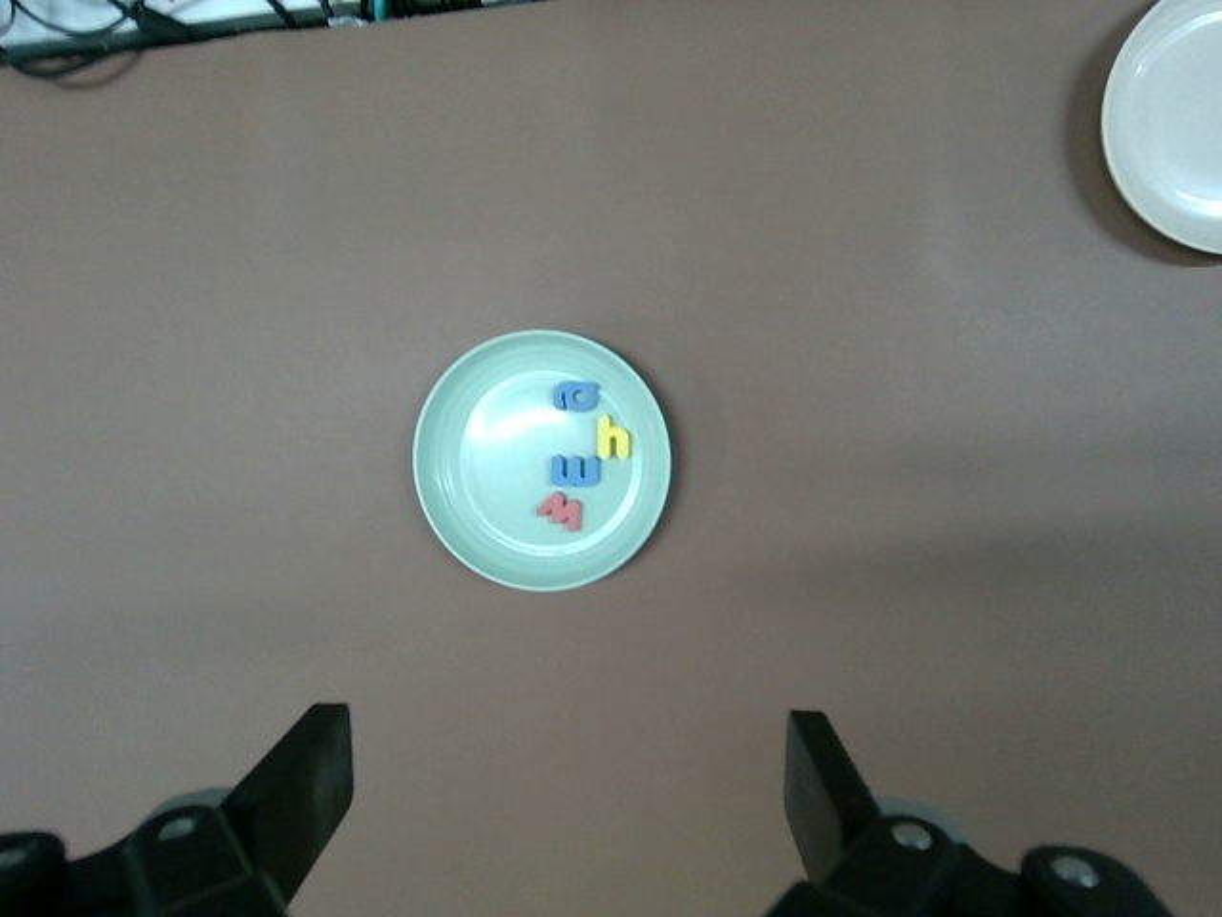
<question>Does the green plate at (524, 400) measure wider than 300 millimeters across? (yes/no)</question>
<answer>no</answer>
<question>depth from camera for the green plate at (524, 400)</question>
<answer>23.1 inches</answer>
